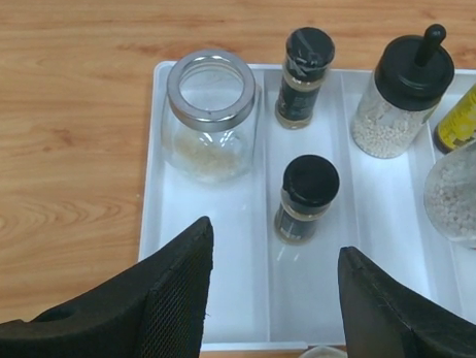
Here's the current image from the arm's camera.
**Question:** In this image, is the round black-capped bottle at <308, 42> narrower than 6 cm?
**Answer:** Yes.

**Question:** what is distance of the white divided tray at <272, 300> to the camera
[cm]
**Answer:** About 38.9 cm.

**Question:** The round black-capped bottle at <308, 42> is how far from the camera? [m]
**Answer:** About 0.367 m.

